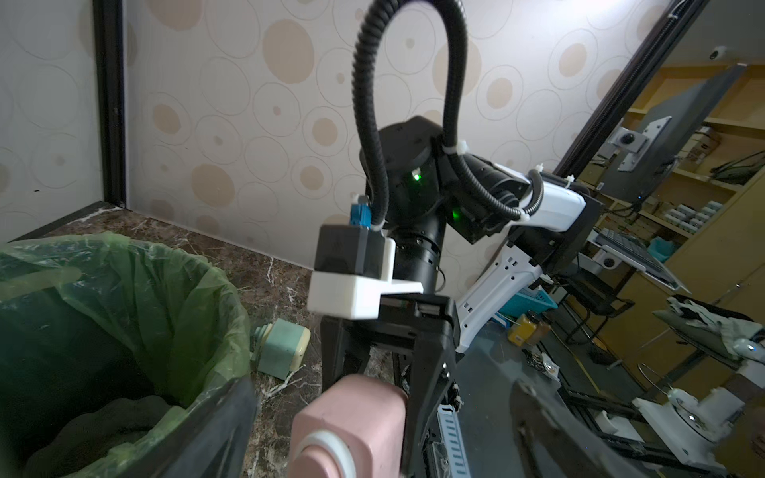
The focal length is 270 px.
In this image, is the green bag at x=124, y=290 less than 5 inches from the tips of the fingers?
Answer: no
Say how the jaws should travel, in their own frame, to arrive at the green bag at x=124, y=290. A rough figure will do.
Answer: In the end effector's frame, the offset from the fingertips to the green bag at x=124, y=290 is 0.25 metres to the left, 0.07 metres down and 0.15 metres forward.
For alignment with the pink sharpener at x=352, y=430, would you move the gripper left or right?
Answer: To bring the tool in line with the pink sharpener at x=352, y=430, nudge it left.
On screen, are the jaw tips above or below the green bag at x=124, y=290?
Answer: In the picture, the jaw tips are below the green bag at x=124, y=290.
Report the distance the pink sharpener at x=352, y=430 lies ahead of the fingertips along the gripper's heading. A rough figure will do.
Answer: Measured along the approach axis, the fingertips are short of the pink sharpener at x=352, y=430 by 0.02 metres.
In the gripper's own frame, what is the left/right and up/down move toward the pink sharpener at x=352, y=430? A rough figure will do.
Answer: To center the pink sharpener at x=352, y=430 on the tool axis, the gripper moves 0.01 metres to the left and 0.06 metres down.
